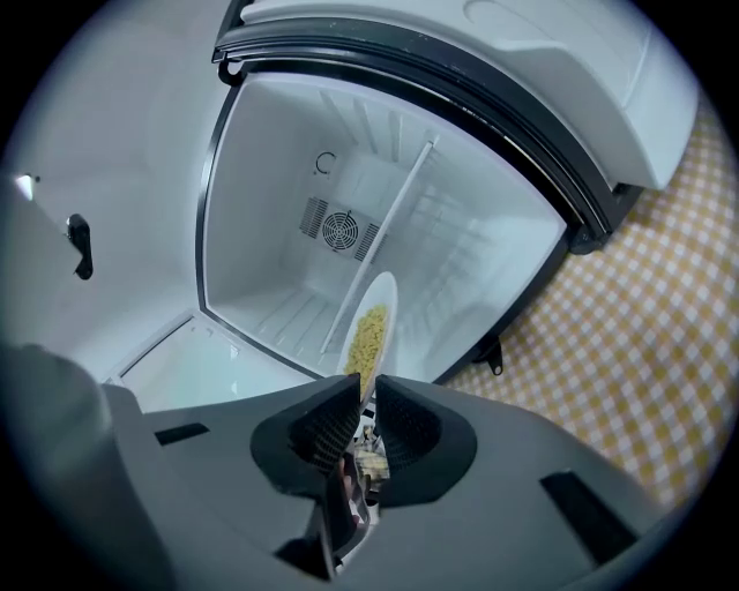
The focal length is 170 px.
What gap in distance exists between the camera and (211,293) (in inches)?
9.87

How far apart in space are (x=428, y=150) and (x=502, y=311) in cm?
20.6

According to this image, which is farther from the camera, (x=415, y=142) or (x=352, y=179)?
(x=352, y=179)

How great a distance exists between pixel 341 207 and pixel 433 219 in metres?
0.196

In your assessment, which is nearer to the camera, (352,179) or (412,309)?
(352,179)

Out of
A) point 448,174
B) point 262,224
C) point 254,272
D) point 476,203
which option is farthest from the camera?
point 254,272

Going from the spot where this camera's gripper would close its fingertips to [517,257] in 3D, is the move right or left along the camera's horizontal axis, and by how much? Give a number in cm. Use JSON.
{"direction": "right", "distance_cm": 19.6}

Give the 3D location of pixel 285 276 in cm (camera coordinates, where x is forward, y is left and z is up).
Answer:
(43.4, 22.3, 3.9)

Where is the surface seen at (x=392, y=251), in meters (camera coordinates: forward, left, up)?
(0.377, -0.048, 0.089)

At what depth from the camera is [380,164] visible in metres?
0.299

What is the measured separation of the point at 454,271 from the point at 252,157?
40.7 cm

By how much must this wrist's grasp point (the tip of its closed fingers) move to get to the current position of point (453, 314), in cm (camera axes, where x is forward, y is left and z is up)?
(16.8, -14.6, 1.4)

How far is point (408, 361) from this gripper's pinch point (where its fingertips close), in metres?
0.268

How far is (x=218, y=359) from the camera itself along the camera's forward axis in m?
1.313

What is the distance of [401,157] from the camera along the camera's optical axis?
0.240 meters

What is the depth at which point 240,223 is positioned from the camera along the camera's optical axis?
9.71 inches

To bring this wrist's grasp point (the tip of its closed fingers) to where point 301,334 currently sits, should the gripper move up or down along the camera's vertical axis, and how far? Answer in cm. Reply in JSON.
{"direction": "down", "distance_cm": 3.1}

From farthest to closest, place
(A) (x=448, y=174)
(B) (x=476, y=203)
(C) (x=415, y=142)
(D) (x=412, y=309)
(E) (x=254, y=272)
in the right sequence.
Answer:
(D) (x=412, y=309), (E) (x=254, y=272), (B) (x=476, y=203), (A) (x=448, y=174), (C) (x=415, y=142)

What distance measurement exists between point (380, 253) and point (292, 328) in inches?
9.61

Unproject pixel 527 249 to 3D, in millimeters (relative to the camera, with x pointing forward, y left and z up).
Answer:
(170, -194, 51)

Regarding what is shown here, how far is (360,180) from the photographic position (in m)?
0.320

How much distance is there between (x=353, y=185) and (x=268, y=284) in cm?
29.8

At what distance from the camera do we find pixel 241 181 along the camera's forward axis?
20.2 centimetres

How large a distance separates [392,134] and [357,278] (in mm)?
193

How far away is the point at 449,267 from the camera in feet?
1.174

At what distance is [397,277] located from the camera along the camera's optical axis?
15.84 inches

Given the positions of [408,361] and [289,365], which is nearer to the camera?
[289,365]
